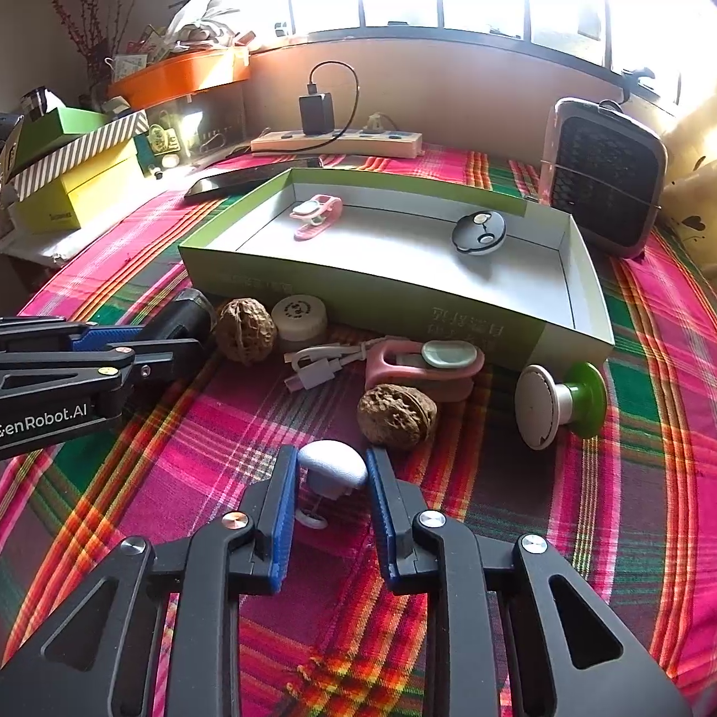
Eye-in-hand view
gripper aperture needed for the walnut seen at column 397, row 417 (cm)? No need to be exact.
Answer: 3 cm.
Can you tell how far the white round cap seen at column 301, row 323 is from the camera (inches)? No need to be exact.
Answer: 6 in.
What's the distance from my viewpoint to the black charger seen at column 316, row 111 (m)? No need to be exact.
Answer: 0.38 m.
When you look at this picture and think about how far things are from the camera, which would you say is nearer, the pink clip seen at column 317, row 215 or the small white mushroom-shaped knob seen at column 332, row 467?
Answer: The small white mushroom-shaped knob.
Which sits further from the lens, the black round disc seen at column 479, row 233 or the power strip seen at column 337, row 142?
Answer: The power strip.
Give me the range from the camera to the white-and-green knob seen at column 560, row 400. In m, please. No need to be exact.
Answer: 0.11 m.
